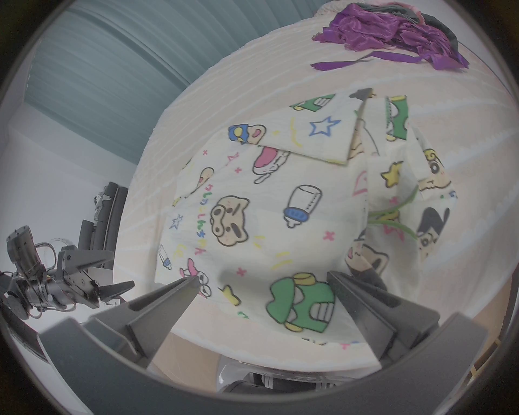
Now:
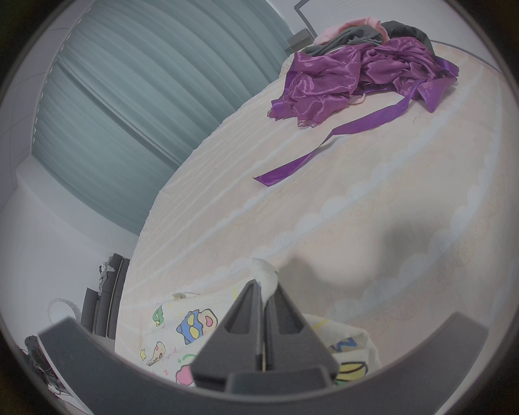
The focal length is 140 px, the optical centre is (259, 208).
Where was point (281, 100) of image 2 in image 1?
[331, 29]
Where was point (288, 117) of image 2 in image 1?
[334, 42]
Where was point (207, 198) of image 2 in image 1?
[254, 83]
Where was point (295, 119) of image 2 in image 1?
[340, 44]
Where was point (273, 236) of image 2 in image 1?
[333, 88]
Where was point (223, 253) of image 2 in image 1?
[288, 101]
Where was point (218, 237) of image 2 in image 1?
[277, 96]
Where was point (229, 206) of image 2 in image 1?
[285, 81]
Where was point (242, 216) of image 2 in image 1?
[303, 83]
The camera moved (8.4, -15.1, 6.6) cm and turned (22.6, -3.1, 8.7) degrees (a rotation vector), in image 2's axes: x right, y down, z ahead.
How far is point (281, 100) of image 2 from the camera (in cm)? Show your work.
In image 1: (331, 29)
Lens distortion: too large to triangulate
Estimated depth ≈ 25.2 cm
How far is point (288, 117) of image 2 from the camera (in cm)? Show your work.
In image 1: (334, 42)
Lens distortion: too large to triangulate
Estimated depth ≈ 27.3 cm
